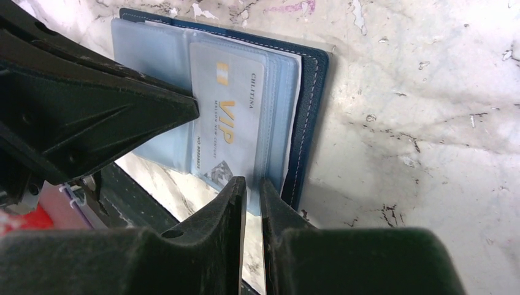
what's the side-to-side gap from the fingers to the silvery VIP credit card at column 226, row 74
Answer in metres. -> left by 0.013 metres
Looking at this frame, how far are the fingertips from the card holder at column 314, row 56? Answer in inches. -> ~2.9 inches
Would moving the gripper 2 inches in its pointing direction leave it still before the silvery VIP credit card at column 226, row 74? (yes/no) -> no
